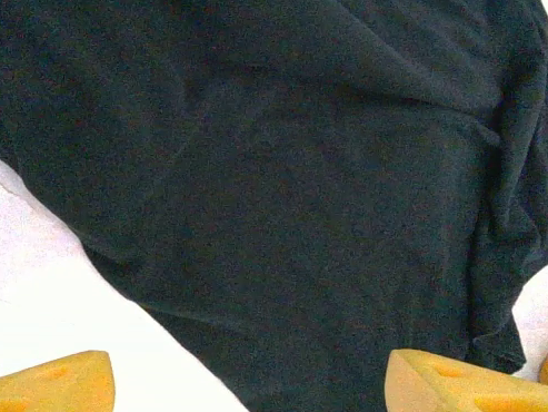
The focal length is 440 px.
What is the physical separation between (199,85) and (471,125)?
0.784ft

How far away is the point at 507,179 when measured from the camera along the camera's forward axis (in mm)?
384

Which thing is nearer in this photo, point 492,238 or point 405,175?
point 405,175

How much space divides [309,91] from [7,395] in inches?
10.28

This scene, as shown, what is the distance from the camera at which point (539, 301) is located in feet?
1.500

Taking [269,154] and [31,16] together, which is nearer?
[31,16]

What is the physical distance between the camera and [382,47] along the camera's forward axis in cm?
31.3

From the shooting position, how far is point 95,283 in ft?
0.791

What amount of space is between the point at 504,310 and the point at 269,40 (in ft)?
0.998

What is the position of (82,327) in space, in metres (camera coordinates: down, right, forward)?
(0.069, -0.108, 0.239)

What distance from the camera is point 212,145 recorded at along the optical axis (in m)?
0.264

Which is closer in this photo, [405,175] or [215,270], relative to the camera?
[215,270]

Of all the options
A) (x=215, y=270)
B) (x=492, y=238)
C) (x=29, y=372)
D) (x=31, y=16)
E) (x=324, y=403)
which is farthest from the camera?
(x=492, y=238)

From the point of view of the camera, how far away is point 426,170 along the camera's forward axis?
355mm

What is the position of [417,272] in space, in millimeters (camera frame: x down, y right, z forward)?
(53, 115, 357)

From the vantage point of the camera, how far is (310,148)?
299 millimetres

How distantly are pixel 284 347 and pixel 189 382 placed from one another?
67mm

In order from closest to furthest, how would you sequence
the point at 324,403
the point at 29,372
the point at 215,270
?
the point at 29,372
the point at 215,270
the point at 324,403

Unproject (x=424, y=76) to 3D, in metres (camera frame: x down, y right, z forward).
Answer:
(-0.098, 0.113, 0.338)

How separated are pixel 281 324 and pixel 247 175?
103 millimetres

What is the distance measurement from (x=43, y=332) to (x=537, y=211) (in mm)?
413

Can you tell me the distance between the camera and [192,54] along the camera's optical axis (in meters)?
0.254

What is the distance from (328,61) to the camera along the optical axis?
29.7 centimetres
